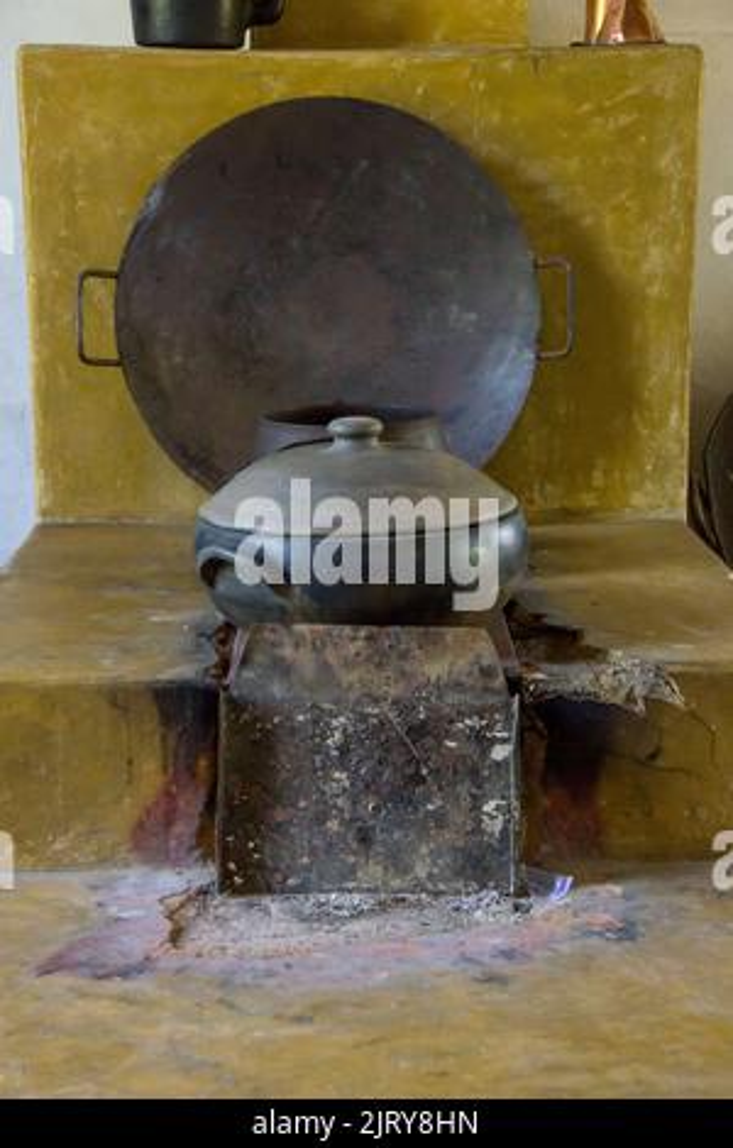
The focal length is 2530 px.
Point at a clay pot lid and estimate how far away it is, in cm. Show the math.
Pixel: (357, 482)
Edges: (201, 509), (511, 494)
Apparent size = sqrt((511 - 201)^2 + (509 - 494)^2) = 310 px
True size ≈ 30.4 cm
Distance = focal length * true size / apparent size = 2530 * 30.4 / 310 = 248.1 cm
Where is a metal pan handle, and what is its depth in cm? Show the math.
Pixel: (568, 306)
Edges: (558, 255), (563, 357)
Apparent size = sqrt((563 - 558)^2 + (357 - 255)^2) = 102 px
True size ≈ 12.3 cm
Distance = focal length * true size / apparent size = 2530 * 12.3 / 102 = 305.1 cm
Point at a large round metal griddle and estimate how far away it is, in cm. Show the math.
Pixel: (323, 284)
Edges: (118, 304), (533, 269)
Apparent size = sqrt((533 - 118)^2 + (304 - 269)^2) = 416 px
True size ≈ 49.8 cm
Distance = focal length * true size / apparent size = 2530 * 49.8 / 416 = 302.9 cm
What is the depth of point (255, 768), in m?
2.43
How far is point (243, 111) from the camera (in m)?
3.02
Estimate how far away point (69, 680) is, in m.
2.47
